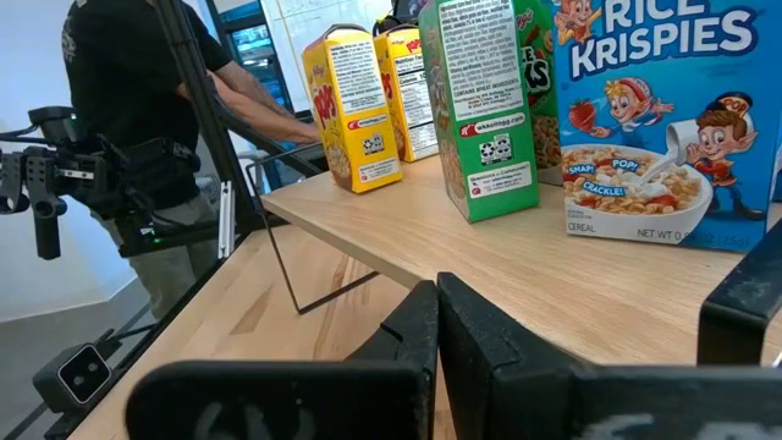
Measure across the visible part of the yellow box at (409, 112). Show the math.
True span ≈ 12.5 cm
Endpoints: (395, 28), (417, 159)
Span in pixels = √((417 − 395)² + (159 − 28)²) = 133 px
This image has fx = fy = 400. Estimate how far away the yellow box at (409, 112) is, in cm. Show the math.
Depth = focal length × true span ÷ span in pixels = 400 × 12.5 ÷ 133 = 37.6 cm
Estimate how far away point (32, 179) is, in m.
0.603
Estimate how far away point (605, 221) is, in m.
0.189
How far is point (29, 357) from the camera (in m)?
2.302
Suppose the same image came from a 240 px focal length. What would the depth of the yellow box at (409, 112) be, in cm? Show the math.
Depth = focal length × true span ÷ span in pixels = 240 × 12.5 ÷ 133 = 22.6 cm
